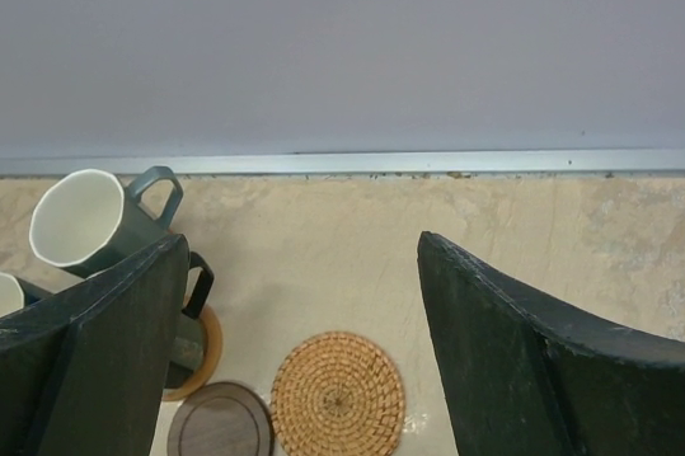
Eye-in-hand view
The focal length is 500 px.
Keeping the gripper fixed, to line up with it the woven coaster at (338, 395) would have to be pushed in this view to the left.
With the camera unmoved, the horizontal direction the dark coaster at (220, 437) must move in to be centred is right.
